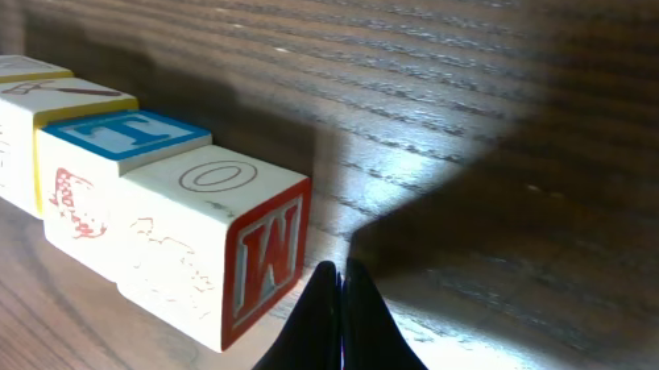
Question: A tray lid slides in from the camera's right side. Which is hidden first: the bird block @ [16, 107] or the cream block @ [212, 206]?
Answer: the cream block

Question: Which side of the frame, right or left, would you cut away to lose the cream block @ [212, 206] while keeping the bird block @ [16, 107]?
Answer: right

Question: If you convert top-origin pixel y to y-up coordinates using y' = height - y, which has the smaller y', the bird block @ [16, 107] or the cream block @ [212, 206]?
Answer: the cream block

